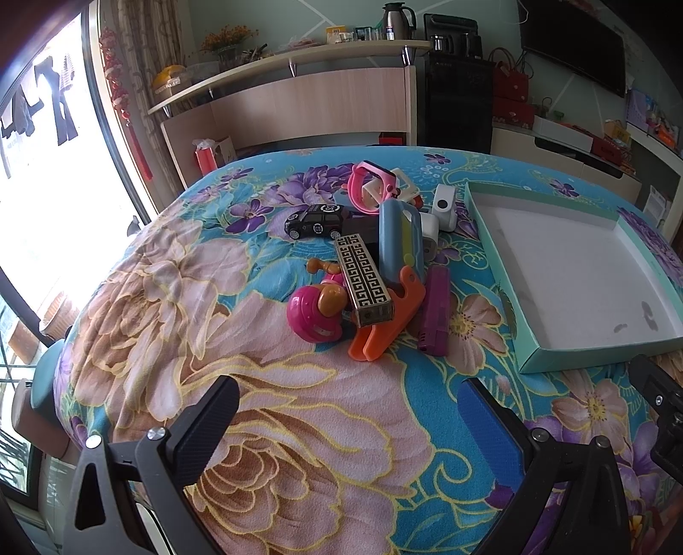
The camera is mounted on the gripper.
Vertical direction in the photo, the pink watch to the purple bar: down.
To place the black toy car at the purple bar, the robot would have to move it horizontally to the right in the image.
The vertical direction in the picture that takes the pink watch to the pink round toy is down.
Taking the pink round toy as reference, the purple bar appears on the right side in the photo.
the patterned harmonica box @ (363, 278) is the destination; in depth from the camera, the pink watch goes closer
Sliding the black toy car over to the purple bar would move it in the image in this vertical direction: down.
